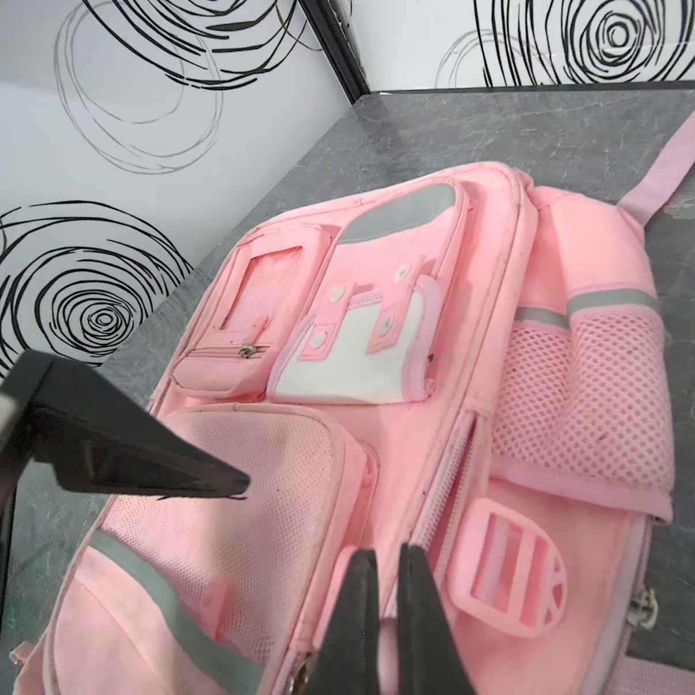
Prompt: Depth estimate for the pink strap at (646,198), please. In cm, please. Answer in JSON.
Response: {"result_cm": 26.8}

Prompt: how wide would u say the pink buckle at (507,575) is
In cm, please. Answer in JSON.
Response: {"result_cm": 4.2}

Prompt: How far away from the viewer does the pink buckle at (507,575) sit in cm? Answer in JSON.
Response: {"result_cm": 12.9}

